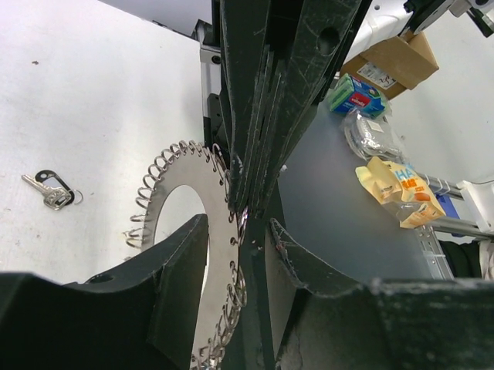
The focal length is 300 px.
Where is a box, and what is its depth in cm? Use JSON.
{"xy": [352, 92], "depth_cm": 68.0}
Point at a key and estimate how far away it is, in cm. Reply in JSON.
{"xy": [57, 196], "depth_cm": 32.9}
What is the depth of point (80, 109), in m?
0.40
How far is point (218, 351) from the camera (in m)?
0.15
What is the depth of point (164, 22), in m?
0.61
